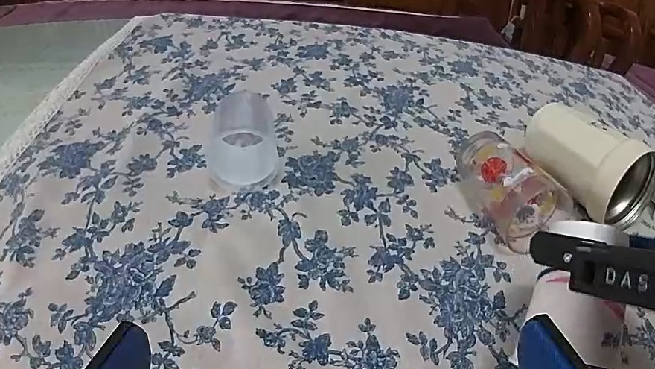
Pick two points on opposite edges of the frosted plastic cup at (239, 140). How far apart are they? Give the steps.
Physical size ≈ 5.7 cm
Endpoints: (206, 145), (274, 136)
Apparent size = √((274 - 206)² + (145 - 136)²) = 69 px
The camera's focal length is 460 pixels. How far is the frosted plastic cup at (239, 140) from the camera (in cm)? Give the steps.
Depth = focal length × physical size / apparent size = 460 × 5.7 / 69 = 38.0 cm
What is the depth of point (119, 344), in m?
0.097
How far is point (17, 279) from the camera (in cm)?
26.7
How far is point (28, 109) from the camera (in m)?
0.453
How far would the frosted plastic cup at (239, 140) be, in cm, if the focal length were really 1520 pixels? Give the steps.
Depth = focal length × physical size / apparent size = 1520 × 5.7 / 69 = 125.6 cm
